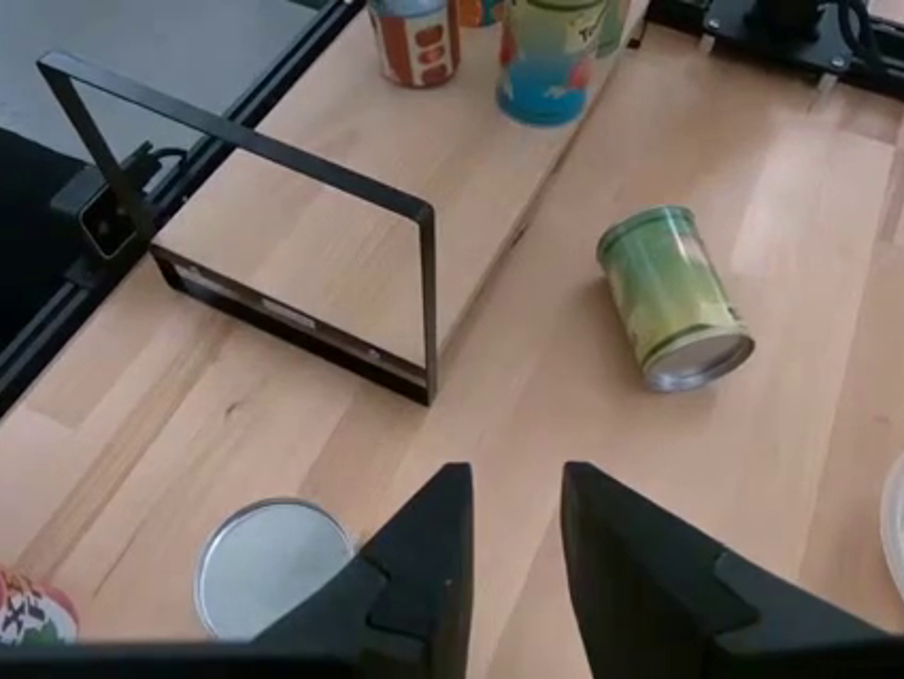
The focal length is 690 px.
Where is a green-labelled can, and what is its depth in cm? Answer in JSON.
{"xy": [683, 326], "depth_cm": 39.3}
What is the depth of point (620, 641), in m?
0.080
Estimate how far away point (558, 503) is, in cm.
40.6
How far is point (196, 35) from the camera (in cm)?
179.2
